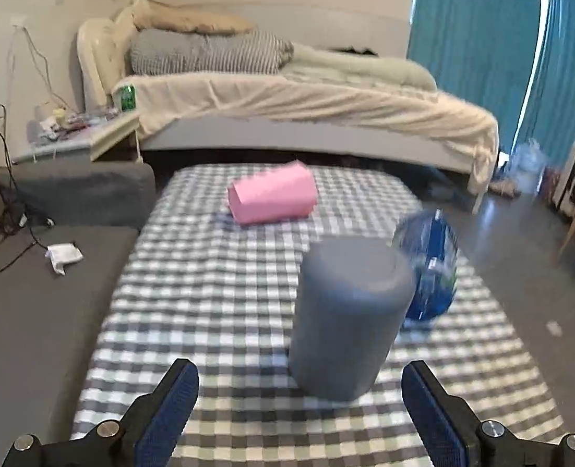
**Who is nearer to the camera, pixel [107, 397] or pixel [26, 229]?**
Pixel [107, 397]

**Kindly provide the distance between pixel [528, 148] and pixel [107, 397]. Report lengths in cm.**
303.8 centimeters

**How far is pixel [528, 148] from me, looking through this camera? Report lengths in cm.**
211.3 centimeters

